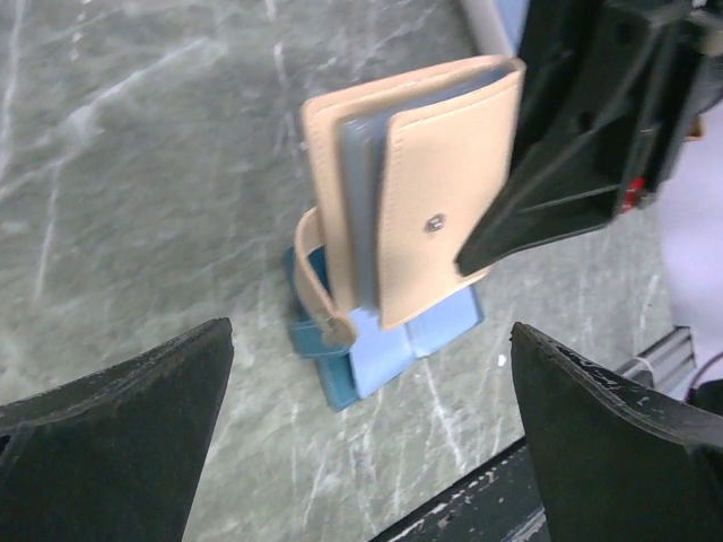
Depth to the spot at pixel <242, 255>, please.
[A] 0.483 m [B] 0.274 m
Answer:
[B] 0.274 m
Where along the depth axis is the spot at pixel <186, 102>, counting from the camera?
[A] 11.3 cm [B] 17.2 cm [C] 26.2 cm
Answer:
[C] 26.2 cm
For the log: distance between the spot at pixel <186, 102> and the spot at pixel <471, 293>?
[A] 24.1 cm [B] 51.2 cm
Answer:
[A] 24.1 cm
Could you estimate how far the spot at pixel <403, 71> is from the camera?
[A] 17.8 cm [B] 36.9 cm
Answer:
[B] 36.9 cm
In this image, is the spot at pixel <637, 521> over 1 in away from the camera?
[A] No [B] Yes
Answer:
[B] Yes
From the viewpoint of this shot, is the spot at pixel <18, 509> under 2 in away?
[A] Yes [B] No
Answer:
[B] No
